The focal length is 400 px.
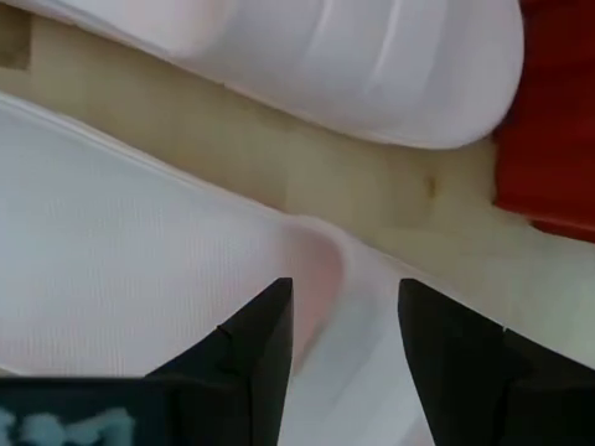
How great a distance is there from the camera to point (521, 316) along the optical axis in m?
0.229

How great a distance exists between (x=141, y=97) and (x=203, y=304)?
0.082m

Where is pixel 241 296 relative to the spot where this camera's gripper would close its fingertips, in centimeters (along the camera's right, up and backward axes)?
(-3.5, -1.0, -5.2)

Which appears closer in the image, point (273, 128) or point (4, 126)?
point (4, 126)

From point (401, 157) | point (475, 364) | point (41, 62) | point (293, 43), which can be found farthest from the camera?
point (401, 157)

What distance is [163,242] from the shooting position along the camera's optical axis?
153 millimetres

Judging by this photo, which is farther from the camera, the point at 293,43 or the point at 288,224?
the point at 288,224

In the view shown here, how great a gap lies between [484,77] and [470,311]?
4.40 inches

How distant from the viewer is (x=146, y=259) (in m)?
0.152

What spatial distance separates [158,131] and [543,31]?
172mm

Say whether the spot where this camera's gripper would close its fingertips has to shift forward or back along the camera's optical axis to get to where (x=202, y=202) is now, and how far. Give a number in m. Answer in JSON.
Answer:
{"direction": "forward", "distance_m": 0.045}

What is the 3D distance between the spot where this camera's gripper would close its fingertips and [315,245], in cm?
5.3

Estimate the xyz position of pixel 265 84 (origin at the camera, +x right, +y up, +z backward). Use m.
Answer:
(-0.010, 0.043, -0.124)

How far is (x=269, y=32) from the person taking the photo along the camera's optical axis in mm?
107

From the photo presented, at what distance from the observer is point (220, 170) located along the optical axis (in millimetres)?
165

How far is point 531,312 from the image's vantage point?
23.0 centimetres

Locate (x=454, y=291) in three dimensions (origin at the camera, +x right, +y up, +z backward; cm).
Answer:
(8.4, -3.7, -21.2)

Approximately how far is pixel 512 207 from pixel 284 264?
120 mm

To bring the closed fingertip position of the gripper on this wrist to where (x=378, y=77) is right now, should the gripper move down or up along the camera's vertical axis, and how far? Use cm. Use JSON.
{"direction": "up", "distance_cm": 6.5}

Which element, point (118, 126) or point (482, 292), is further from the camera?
point (482, 292)

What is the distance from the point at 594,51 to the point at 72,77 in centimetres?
19.9

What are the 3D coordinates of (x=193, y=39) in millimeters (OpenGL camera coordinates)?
(-30, 53, -117)

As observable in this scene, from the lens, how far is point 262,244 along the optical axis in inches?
6.33

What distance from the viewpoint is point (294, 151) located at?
173mm

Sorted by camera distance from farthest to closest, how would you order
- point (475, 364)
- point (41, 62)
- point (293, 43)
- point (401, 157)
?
point (401, 157)
point (41, 62)
point (293, 43)
point (475, 364)

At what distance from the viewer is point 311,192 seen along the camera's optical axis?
7.02 inches

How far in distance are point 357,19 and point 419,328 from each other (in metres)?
0.086
